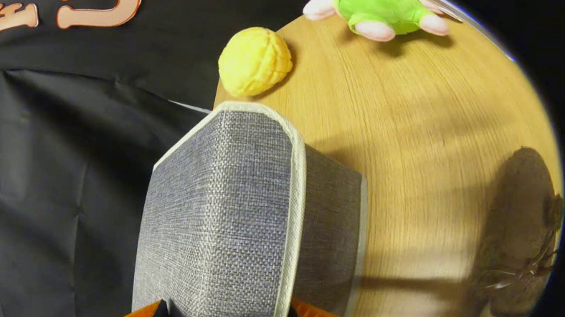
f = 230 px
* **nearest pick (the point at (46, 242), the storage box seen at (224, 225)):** the storage box seen at (224, 225)
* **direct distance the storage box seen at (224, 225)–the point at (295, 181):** 45 millimetres
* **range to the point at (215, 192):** 112 millimetres
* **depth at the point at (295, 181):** 122 millimetres
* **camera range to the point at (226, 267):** 96 millimetres
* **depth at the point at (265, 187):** 117 millimetres
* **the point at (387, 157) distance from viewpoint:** 253 millimetres
